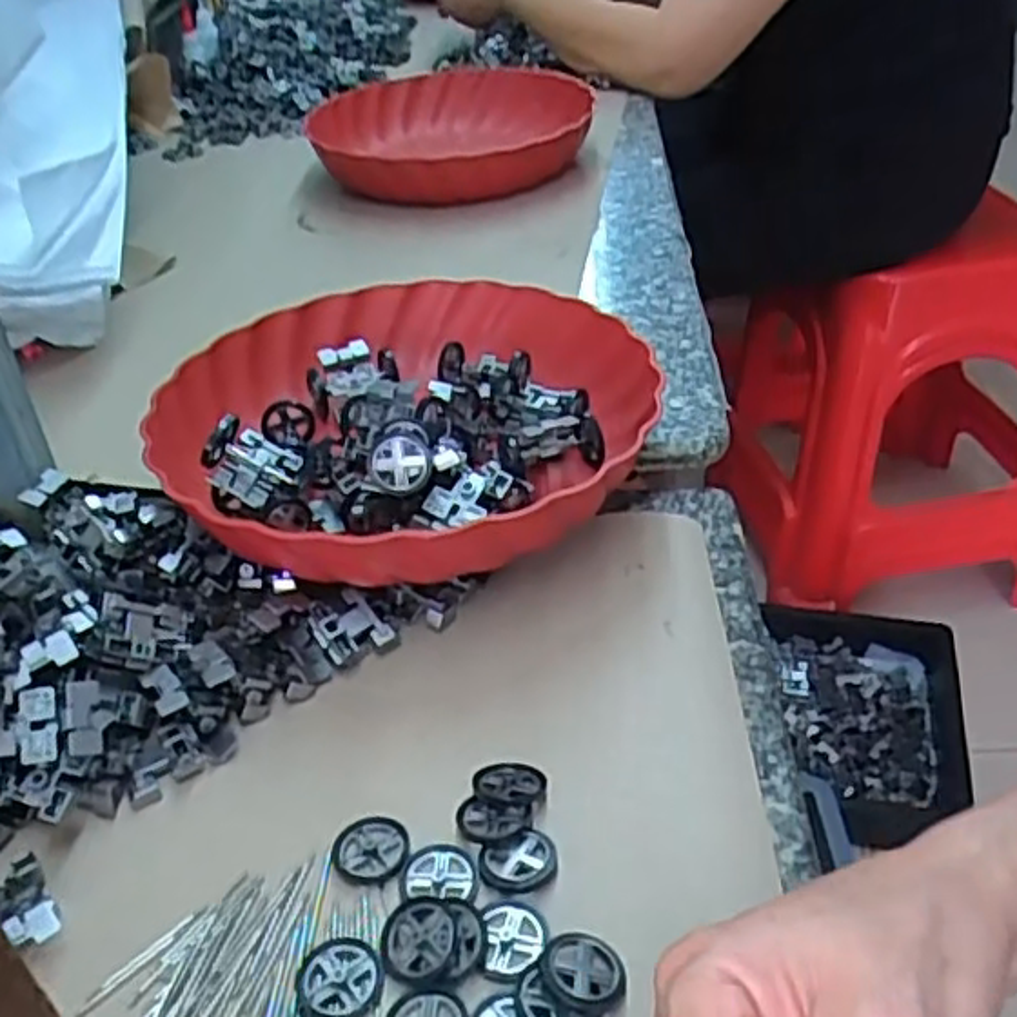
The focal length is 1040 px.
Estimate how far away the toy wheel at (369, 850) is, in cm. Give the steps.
Opposite edges: (330, 850), (410, 850)
Physical span ~ 2.9 cm
Span in the image = 410 - 330 = 80 px
Distance = focal length * physical span / span in the image = 1040 * 2.9 / 80 = 37.7 cm
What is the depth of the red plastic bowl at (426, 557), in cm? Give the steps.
Opposite edges: (140, 456), (662, 404)
Physical span ~ 26.2 cm
Span in the image = sqrt((662 - 140)**2 + (456 - 404)**2) = 525 px
Distance = focal length * physical span / span in the image = 1040 * 26.2 / 525 = 51.9 cm
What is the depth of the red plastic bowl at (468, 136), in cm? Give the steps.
Opposite edges: (306, 138), (595, 100)
Physical span ~ 24.7 cm
Span in the image = sqrt((595 - 306)**2 + (138 - 100)**2) = 291 px
Distance = focal length * physical span / span in the image = 1040 * 24.7 / 291 = 88.3 cm
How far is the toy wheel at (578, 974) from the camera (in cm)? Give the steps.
Opposite edges: (540, 974), (626, 974)
Physical span ~ 2.7 cm
Span in the image = 626 - 540 = 86 px
Distance = focal length * physical span / span in the image = 1040 * 2.7 / 86 = 32.7 cm
